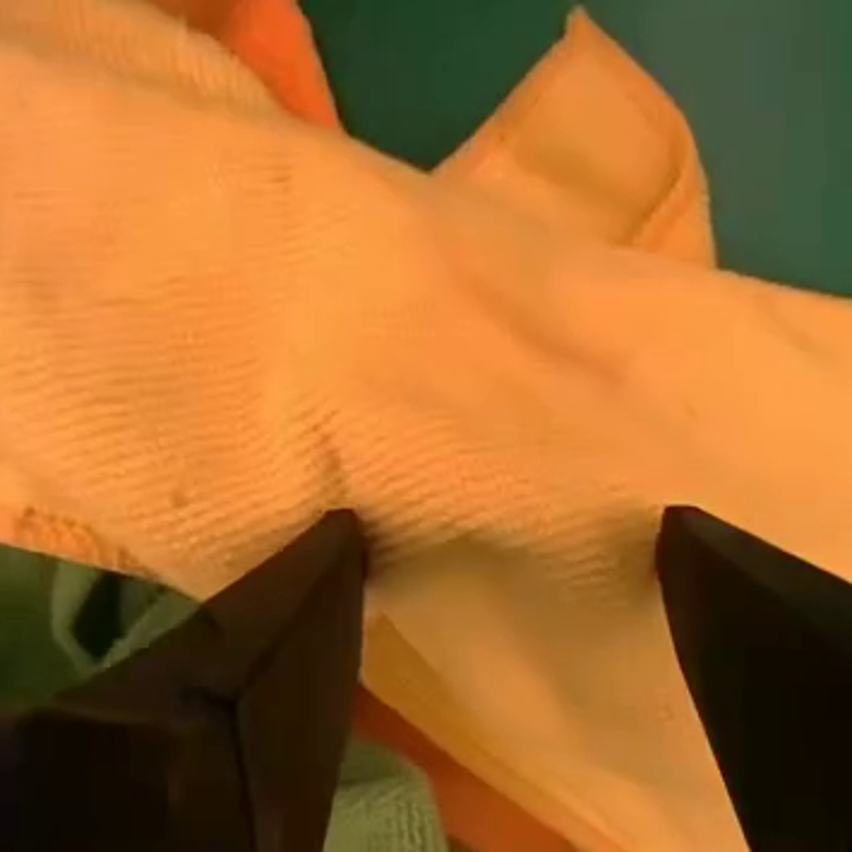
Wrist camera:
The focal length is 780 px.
Query: What translation of the gripper, in its own frame, lands the fingertips on the yellow towel seen at (495, 560)?
Result: 0.1 centimetres left, 0.3 centimetres down, 0.5 centimetres forward
